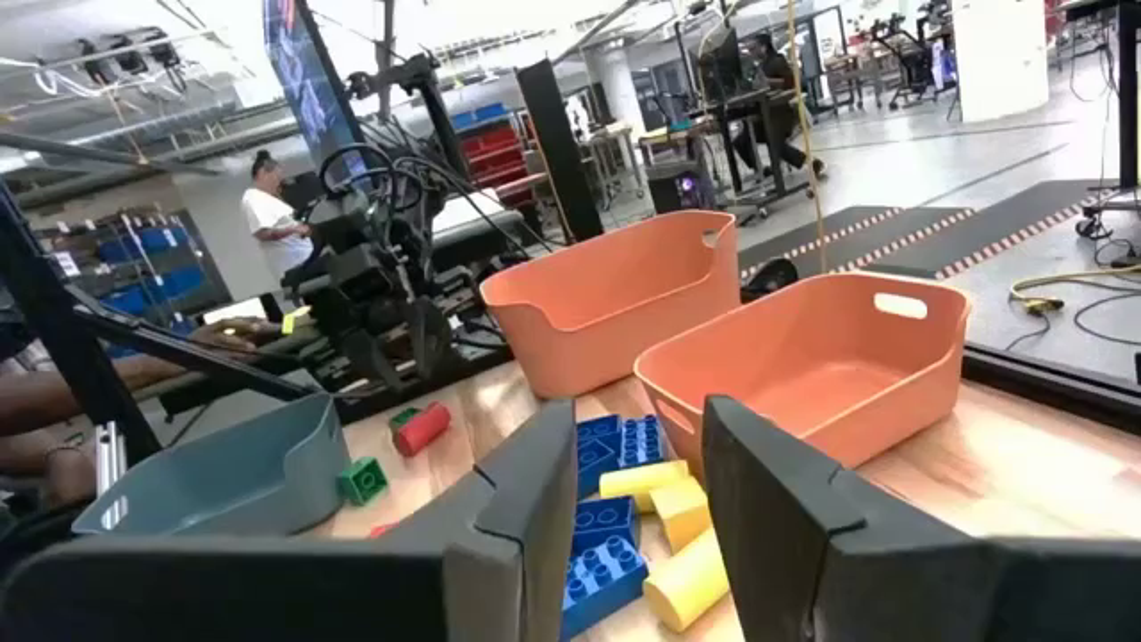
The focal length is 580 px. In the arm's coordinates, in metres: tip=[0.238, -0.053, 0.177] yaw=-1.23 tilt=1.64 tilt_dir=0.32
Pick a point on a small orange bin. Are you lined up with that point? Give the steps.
Small orange bin: pixel (812, 364)
Spot straight below the gripper: below the image
Gap right in the image ≈ 0.141 m
Gap up in the image ≈ 0.354 m
Image right, in the arm's axes = (cos(yaw), sin(yaw)) = (cos(-1.23), sin(-1.23)) = (0.334, -0.942)
Image up, in the arm's axes = (-sin(yaw), cos(yaw)) = (0.942, 0.334)
Move = gap right * image right + gap up * image up = 0.141 * (0.334, -0.942) + 0.354 * (0.942, 0.334) = (0.381, -0.015) m
Target = tip + move = (0.238, -0.053) + (0.381, -0.015) = (0.619, -0.068) m
Distance to move = sqrt(0.381^2 + (-0.015)^2) = 0.381 m
Lined up (within 0.02 m)? 0.381 >= 0.02, so no
